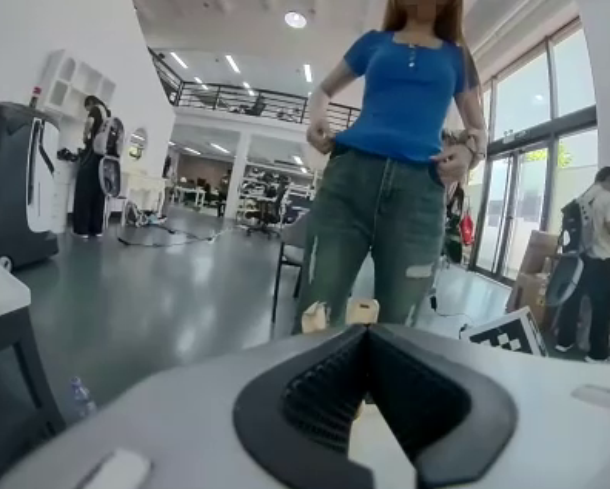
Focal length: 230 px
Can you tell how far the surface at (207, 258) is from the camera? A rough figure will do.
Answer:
The depth is 106in.
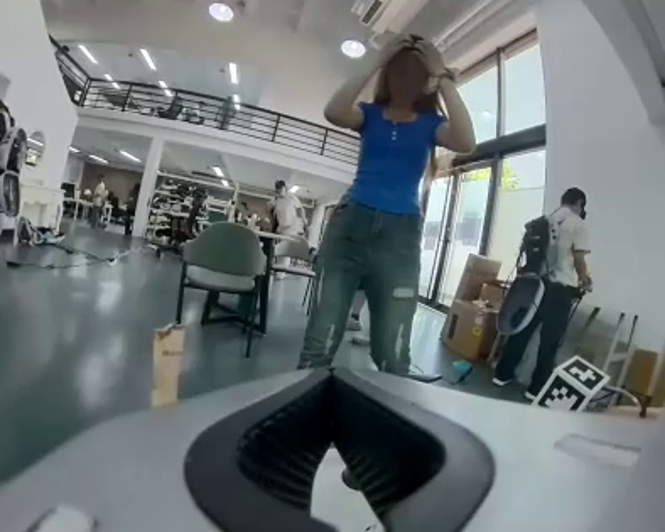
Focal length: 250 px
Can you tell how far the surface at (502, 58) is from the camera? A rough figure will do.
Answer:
The depth is 117in.
